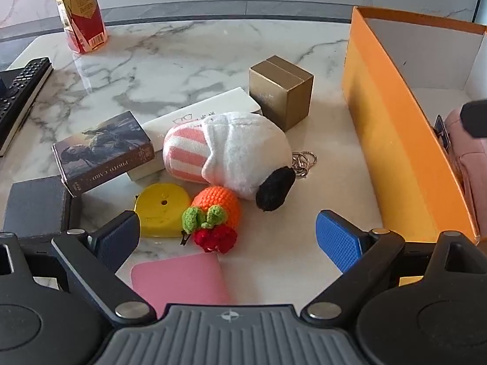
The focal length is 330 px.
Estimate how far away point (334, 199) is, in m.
0.293
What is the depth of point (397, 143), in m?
0.242
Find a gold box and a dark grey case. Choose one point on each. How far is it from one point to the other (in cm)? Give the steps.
Gold box: at (281, 90), depth ~ 32.6 cm
Dark grey case: at (36, 208), depth ~ 25.6 cm
Difference in the image plane ~ 25.6 cm
Depth difference = 32.6 - 25.6 = 7.0 cm
Straight-line distance = sqrt(difference in the image plane**2 + depth difference**2) = sqrt(25.6**2 + 7.0**2) = 26.5 cm
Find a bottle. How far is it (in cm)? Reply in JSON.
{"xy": [80, 16], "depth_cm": 47.5}
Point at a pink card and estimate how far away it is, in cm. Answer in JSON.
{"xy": [180, 283], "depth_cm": 21.6}
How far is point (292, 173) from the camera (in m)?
0.262
